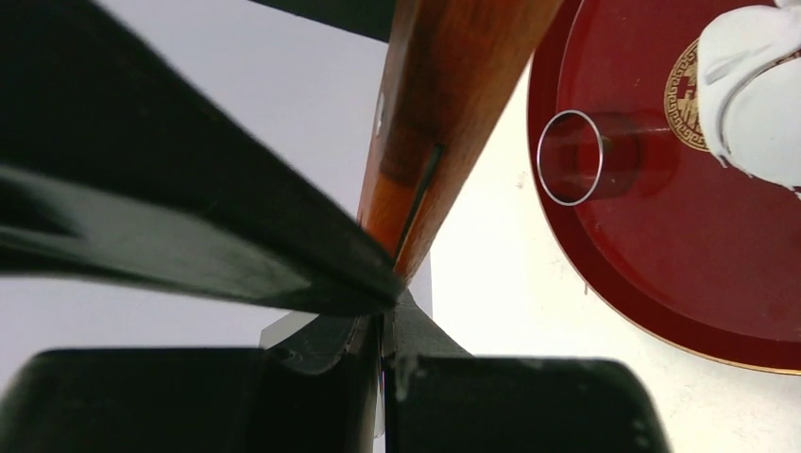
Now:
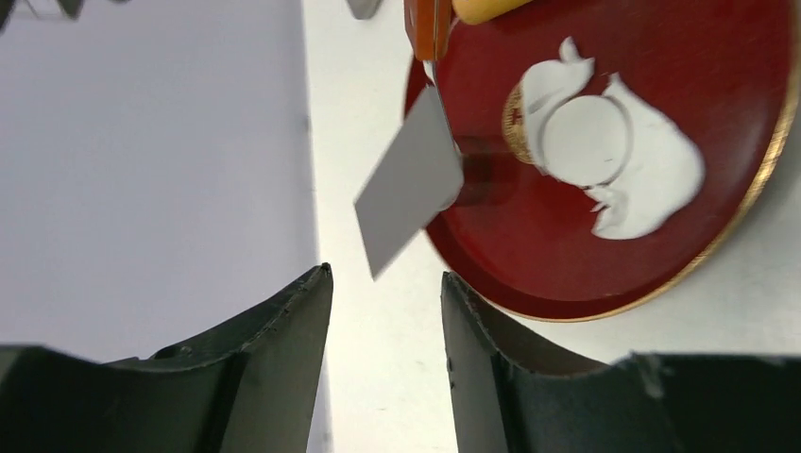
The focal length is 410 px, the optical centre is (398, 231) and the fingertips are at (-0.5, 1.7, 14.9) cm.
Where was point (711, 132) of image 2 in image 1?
out of view
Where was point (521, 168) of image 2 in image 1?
[687, 153]
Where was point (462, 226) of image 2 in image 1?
[597, 221]
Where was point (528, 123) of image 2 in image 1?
[704, 97]
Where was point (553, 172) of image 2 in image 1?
[741, 163]
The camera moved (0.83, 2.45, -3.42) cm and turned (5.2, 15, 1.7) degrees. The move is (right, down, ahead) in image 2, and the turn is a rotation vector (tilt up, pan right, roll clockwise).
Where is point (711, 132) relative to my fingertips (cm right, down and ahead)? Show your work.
Same point in image 1: out of view, so can't triangulate
Depth ~ 21.7 cm
Right of the camera ~ 16.9 cm
Down from the camera ~ -5.3 cm
From the fingertips = (right, down, depth) - fingertips = (16.9, -5.3, 21.7) - (-0.5, 1.7, 14.9) = (17.4, -7.0, 6.8) cm
Between the fingers? no
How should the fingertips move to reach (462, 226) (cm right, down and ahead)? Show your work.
Same point in image 1: (597, 221)
Lens distortion: small
Corrected for the turn = (597, 221) rotated by (-5.2, -15, -1.7) degrees = (477, 254)
Parallax in y = 254 - 226 = 28 px
Pixels from centre = 254 - 231 = 23 px
Depth = (focal length * move down - pixels from centre * move ahead) / parallax = (410 * 2.45 - 23 * (-3.42)) / 28 = (1004.5 - (-78.66)) / 28 = 1083.16 / 28 = 38.7 cm
Right of the camera = (x - centre x) * depth / focal length = (462 - 398) * 38.7 / 410 = 6.0 cm
Down from the camera = (y - centre y) * depth / focal length = (226 - 231) * 38.7 / 410 = -0.5 cm
From the fingertips = (right, down, depth) - fingertips = (6.0, -0.5, 38.7) - (-0.5, 1.7, 14.9) = (6.5, -2.2, 23.8) cm
Between the fingers? no
